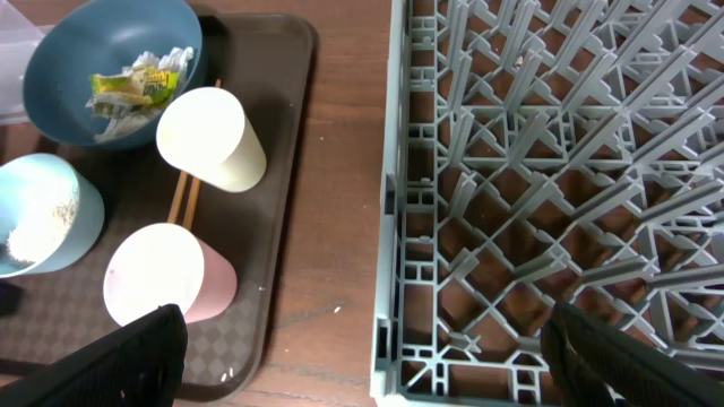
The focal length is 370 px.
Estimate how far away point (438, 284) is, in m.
0.312
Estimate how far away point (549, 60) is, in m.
0.364
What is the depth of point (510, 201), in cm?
33.4
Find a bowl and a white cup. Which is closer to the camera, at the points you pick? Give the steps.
Bowl: pixel (43, 187), depth ≈ 37.1 cm
White cup: pixel (207, 140), depth ≈ 29.6 cm
Depths: 29.6 < 37.1
Closer: white cup
